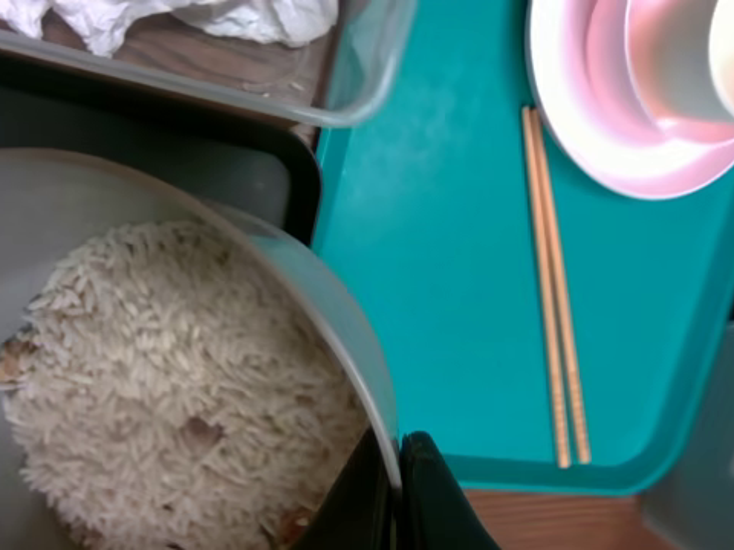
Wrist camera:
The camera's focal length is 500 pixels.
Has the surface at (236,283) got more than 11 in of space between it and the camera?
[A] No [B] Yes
A
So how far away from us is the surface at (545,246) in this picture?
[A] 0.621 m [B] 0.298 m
B
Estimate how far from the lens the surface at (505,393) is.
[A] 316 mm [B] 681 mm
A
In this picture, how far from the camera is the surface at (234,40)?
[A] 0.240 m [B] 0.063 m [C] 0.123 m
A
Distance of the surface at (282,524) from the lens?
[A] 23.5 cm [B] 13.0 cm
B
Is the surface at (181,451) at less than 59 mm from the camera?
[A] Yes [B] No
B
